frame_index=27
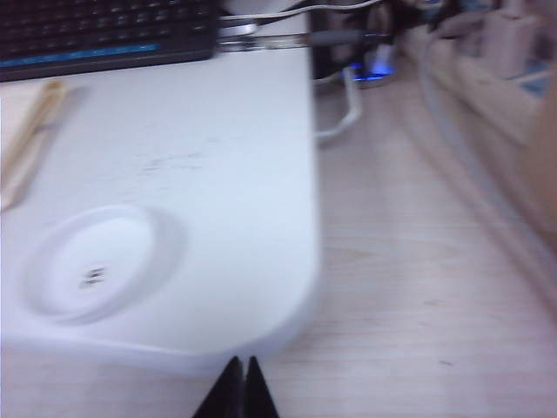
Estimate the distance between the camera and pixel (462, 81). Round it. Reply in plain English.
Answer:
13 inches or so.
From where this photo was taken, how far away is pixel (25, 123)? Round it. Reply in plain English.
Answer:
Around 11 inches.
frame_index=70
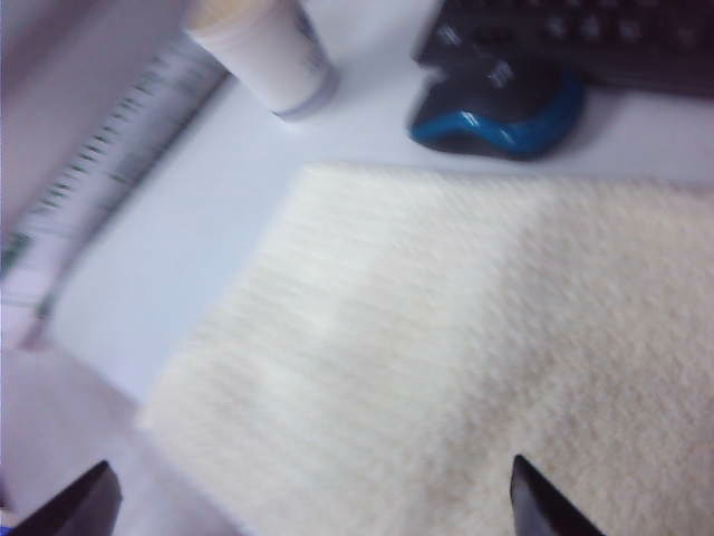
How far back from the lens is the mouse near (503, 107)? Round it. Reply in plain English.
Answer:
Maybe 10 inches.
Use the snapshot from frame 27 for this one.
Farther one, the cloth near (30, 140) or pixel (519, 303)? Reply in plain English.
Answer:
That would be the cloth near (30, 140).
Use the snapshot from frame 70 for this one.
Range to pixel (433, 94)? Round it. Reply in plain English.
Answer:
Approximately 12 inches.
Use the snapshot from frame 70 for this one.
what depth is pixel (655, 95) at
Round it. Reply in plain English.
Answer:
About 9 inches.
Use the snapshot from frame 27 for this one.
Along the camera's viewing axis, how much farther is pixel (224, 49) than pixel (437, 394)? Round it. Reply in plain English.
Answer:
6 inches behind.
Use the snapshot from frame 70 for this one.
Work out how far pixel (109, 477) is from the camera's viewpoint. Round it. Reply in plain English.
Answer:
The depth is 3 inches.
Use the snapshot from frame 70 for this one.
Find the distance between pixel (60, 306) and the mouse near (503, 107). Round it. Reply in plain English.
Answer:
I get 15 inches.
